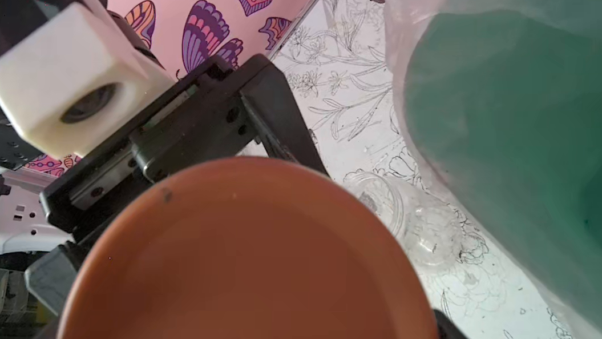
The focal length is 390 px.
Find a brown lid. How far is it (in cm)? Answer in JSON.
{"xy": [249, 334], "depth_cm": 7.5}
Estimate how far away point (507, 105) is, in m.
0.214
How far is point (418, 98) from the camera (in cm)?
18.7
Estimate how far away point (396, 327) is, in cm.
7.5
